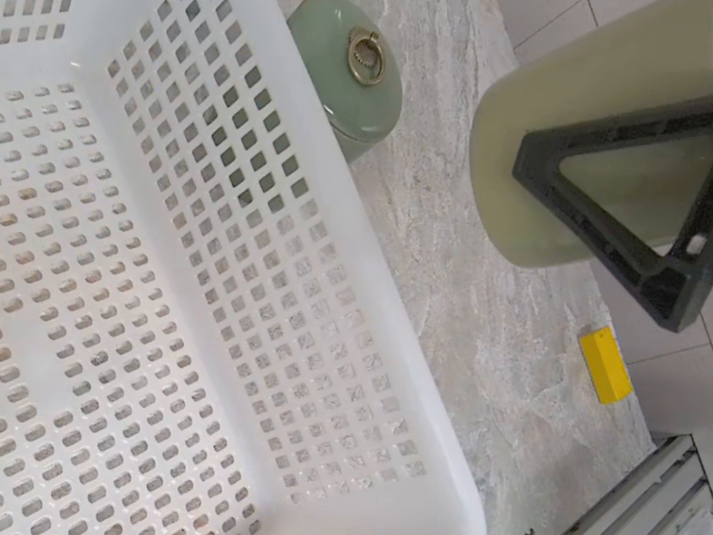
Prompt: At which pixel can you see the tea canister, and how far away, in millimeters? (Use 'can't see it' if it's out of view.)
Response: x=611, y=73, 273 mm

